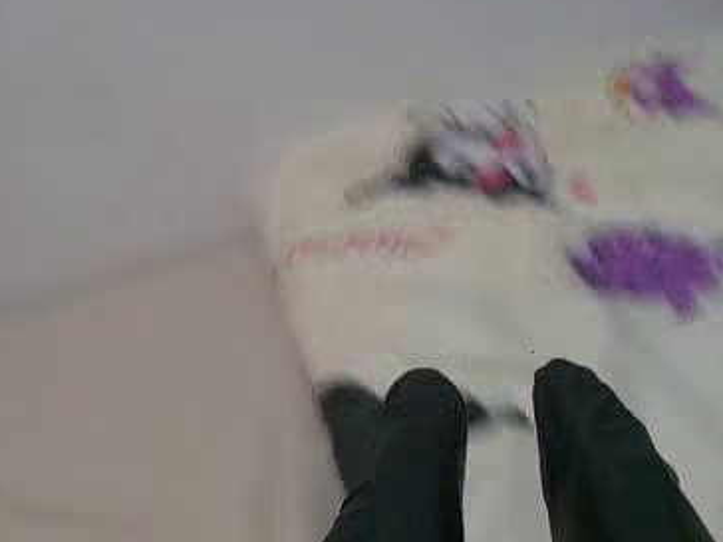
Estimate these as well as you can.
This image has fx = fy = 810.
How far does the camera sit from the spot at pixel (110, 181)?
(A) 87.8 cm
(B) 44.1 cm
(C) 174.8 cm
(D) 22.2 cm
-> A
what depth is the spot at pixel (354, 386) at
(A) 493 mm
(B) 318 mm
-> A
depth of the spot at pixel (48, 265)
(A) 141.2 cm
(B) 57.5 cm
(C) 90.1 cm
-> C
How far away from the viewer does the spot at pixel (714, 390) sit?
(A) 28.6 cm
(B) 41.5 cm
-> B
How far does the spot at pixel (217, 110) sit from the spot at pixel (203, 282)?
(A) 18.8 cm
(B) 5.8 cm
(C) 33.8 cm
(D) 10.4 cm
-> A
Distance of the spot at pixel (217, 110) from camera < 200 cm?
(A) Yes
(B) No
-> A
